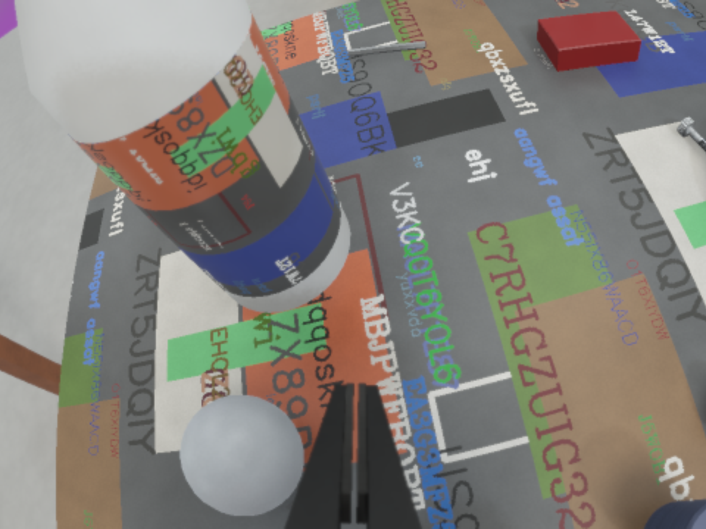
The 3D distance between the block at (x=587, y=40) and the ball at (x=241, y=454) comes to 9.3 inches.
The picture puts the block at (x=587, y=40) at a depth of 7.9 inches.
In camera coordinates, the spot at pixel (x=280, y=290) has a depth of 6.8 inches.
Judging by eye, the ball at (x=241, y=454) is 4.9 inches from the camera.
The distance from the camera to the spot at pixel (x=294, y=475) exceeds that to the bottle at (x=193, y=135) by 1.0 inches.
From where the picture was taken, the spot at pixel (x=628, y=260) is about 6.3 inches away.
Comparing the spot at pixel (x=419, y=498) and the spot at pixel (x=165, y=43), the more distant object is the spot at pixel (x=419, y=498).
